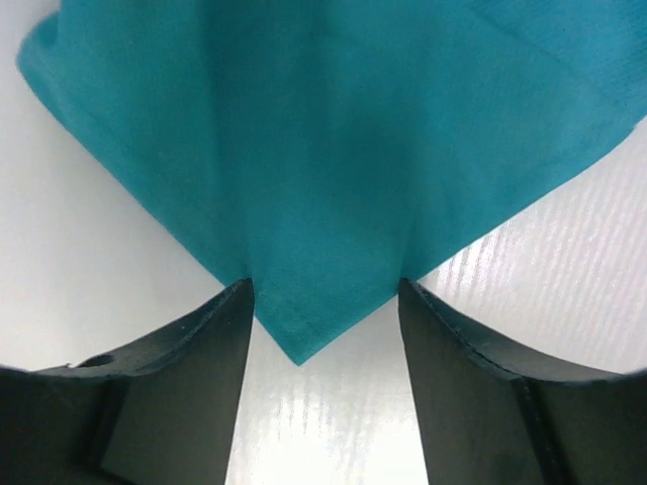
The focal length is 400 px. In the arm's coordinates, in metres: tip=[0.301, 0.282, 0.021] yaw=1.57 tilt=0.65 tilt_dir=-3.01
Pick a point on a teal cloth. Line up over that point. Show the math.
Teal cloth: pixel (321, 147)
Spot straight below the gripper: (323, 282)
Gap right in the image ~ 0.001 m
Gap up in the image ~ 0.050 m
Image right, in the arm's axes = (cos(yaw), sin(yaw)) = (cos(1.57), sin(1.57)) = (0.001, 1.000)
Image up, in the arm's axes = (-sin(yaw), cos(yaw)) = (-1.000, 0.001)
Move = gap right * image right + gap up * image up = 0.001 * (0.001, 1.000) + 0.050 * (-1.000, 0.001) = (-0.050, 0.001) m
New position = tip + move = (0.301, 0.282) + (-0.050, 0.001) = (0.251, 0.283) m
Length of the move = sqrt((-0.050)**2 + 0.001**2) = 0.050 m
Lined up already (within 0.02 m)? 0.050 >= 0.02, so no
